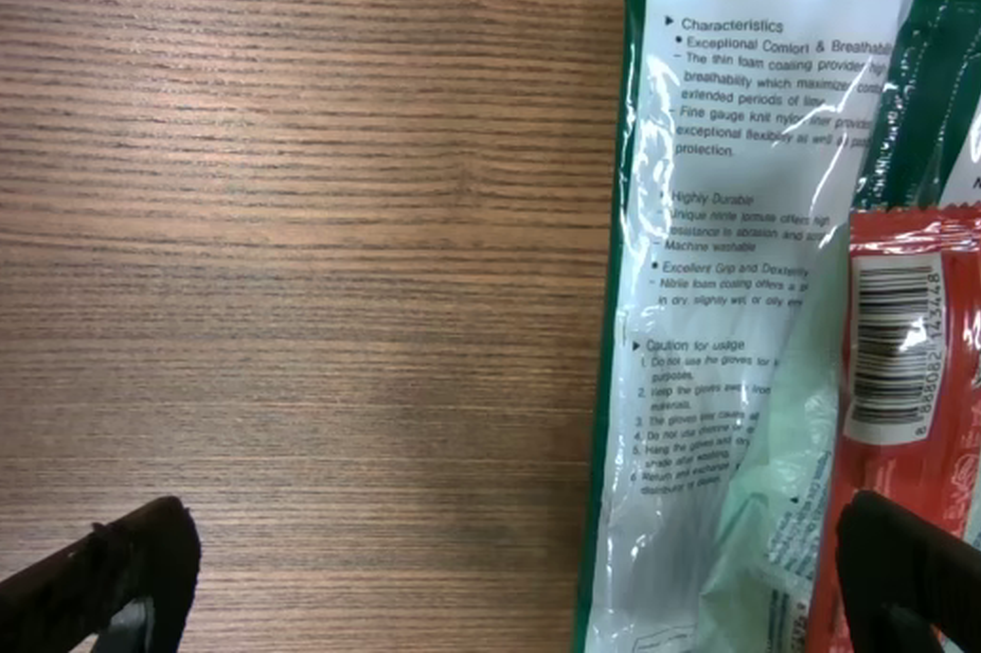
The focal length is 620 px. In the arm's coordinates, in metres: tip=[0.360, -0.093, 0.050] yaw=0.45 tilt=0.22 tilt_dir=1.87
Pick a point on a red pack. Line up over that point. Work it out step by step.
Red pack: at (927, 296)
Spot straight below the gripper: (508, 391)
Error right in the image ≈ 0.067 m
Error up in the image ≈ 0.037 m
Image right, in the arm's axes = (cos(yaw), sin(yaw)) = (cos(0.45), sin(0.45)) = (0.900, 0.435)
Image up, in the arm's axes = (-sin(yaw), cos(yaw)) = (-0.435, 0.900)
Move = error right × image right + error up × image up = 0.067 × (0.900, 0.435) + 0.037 × (-0.435, 0.900) = (0.044, 0.062) m
Target = tip + move = (0.360, -0.093) + (0.044, 0.062) = (0.404, -0.031) m
Distance to move = √(0.044² + 0.062²) = 0.076 m
Already lined up (within 0.02 m)? 0.076 ≥ 0.02, so no
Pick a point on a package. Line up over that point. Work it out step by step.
Package: at (754, 76)
Spot straight below the gripper: (508, 391)
Error right in the image ≈ 0.049 m
Error up in the image ≈ 0.074 m
Image right, in the arm's axes = (cos(yaw), sin(yaw)) = (cos(0.45), sin(0.45)) = (0.900, 0.435)
Image up, in the arm's axes = (-sin(yaw), cos(yaw)) = (-0.435, 0.900)
Move = error right × image right + error up × image up = 0.049 × (0.900, 0.435) + 0.074 × (-0.435, 0.900) = (0.012, 0.088) m
Target = tip + move = (0.360, -0.093) + (0.012, 0.088) = (0.372, -0.005) m
Distance to move = √(0.012² + 0.088²) = 0.089 m
Already lined up (within 0.02 m)? 0.089 ≥ 0.02, so no
